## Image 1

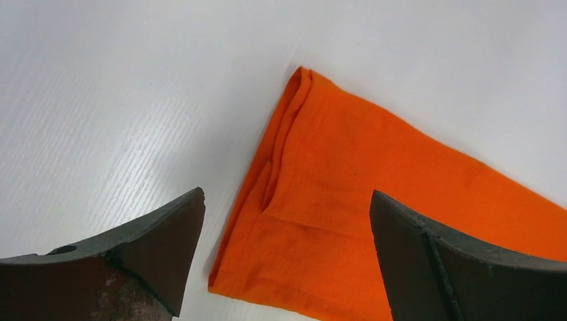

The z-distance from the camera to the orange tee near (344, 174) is 25.4 centimeters.
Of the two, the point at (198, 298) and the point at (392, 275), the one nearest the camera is the point at (392, 275).
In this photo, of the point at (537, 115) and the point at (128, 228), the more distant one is the point at (537, 115).
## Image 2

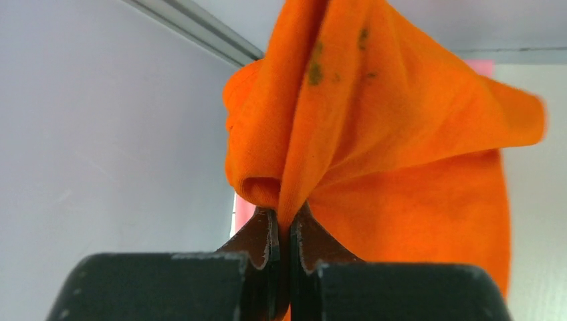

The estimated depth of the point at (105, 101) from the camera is 29.2 centimeters.
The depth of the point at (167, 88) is 34.9 centimeters.
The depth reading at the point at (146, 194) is 34.7 centimeters.
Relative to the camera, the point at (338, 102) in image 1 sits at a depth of 24.7 centimeters.
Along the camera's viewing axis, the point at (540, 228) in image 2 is 26.2 centimeters out.
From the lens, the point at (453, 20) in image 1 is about 28.7 centimeters away.
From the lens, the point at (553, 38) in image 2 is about 24.9 centimeters away.
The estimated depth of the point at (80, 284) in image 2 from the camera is 3.3 centimeters.
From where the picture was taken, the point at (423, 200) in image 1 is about 28.2 centimeters away.
